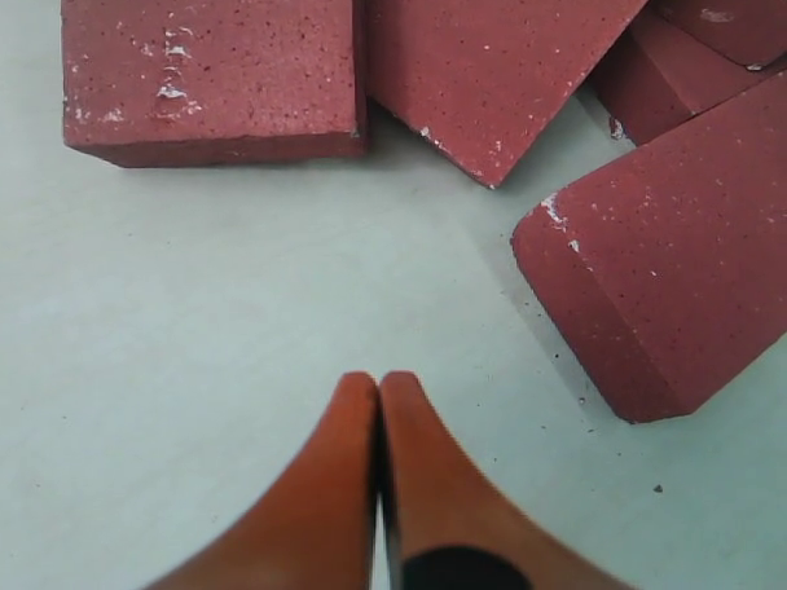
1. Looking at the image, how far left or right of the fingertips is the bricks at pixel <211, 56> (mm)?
Left 65 mm.
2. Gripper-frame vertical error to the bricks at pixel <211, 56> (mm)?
Up 56 mm.
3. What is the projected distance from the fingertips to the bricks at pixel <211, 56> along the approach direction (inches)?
6.6 in.
